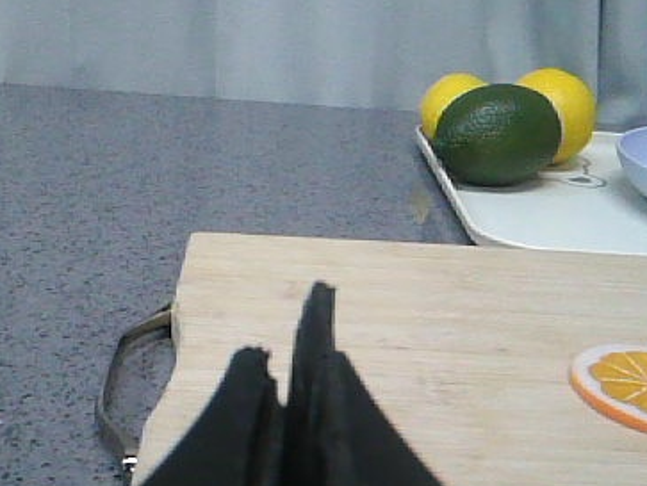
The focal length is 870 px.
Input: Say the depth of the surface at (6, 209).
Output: About 463 mm.
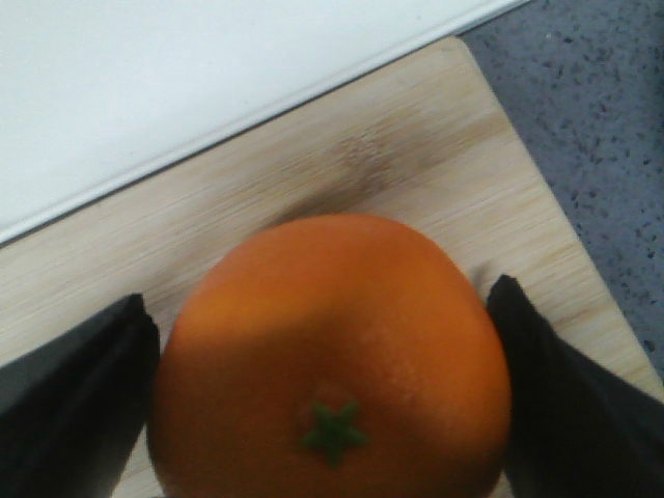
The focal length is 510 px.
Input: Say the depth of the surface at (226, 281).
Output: About 97 mm.
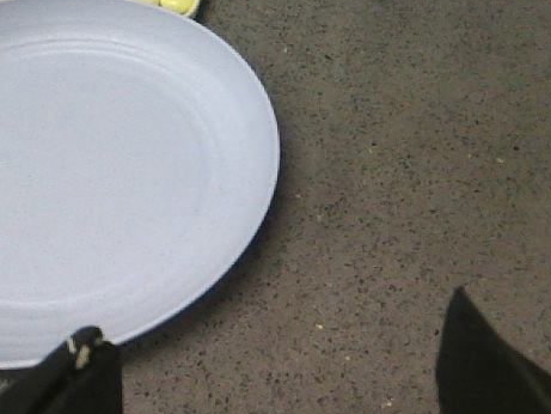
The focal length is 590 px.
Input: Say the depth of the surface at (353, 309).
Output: About 280 mm.
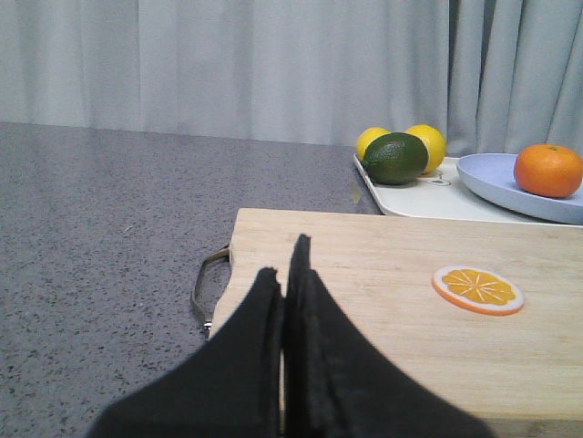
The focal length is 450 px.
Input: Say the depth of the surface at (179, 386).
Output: About 62 mm.
